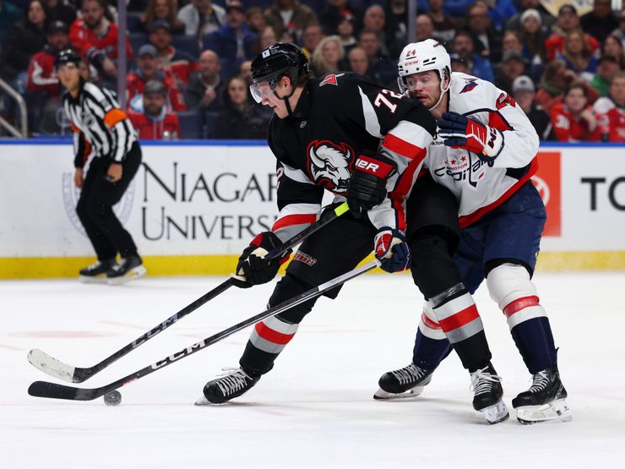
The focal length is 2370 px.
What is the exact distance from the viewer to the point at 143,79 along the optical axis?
16.4 meters

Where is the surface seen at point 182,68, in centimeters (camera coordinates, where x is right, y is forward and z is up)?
(-94, 1703, 119)

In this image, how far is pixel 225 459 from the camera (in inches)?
206

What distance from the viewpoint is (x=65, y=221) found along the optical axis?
51.5ft

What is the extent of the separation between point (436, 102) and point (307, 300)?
665mm

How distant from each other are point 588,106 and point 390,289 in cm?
417

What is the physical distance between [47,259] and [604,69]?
526 centimetres

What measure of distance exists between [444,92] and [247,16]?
11564 millimetres

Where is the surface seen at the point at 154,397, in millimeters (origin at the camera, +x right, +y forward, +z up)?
(-467, 7033, -483)

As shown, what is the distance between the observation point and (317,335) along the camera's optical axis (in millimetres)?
10024

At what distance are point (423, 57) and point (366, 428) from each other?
1.09 meters

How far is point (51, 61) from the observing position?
16.5m

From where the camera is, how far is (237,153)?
52.8 feet

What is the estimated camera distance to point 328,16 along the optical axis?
1858 centimetres

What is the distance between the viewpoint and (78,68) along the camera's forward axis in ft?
48.7

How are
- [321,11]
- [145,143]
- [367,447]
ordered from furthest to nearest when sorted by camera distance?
[321,11]
[145,143]
[367,447]

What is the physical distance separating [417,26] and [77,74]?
12.8 feet

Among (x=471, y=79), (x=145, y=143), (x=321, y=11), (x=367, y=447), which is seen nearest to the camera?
(x=367, y=447)

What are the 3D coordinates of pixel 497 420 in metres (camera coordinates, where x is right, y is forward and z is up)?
(0.48, 6.18, -0.48)

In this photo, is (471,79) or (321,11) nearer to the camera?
(471,79)

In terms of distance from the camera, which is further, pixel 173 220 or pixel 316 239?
pixel 173 220

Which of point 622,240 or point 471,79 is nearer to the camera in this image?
point 471,79

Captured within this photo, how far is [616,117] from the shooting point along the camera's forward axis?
17.9 metres
